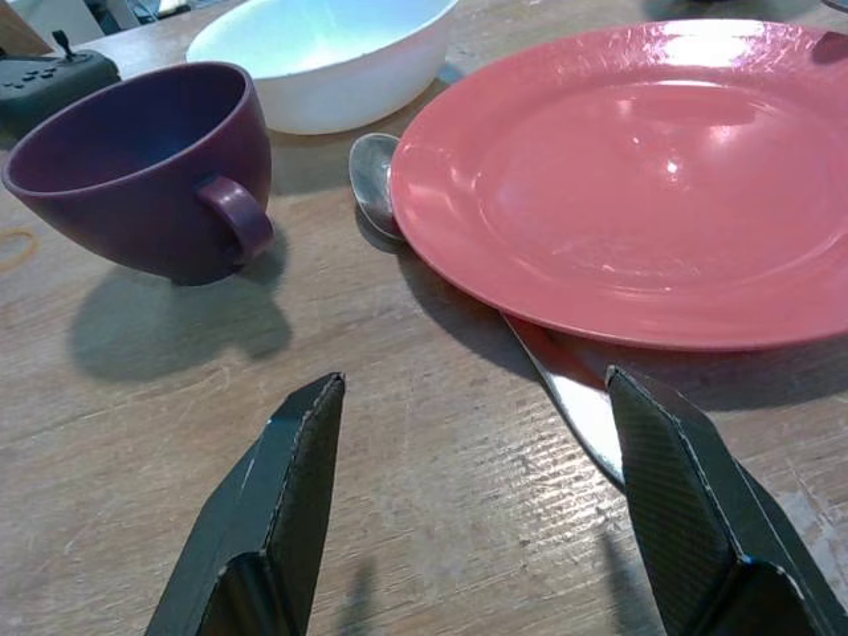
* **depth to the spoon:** 23.9 centimeters
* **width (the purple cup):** 8.5 centimeters
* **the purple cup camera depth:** 17.6 centimeters
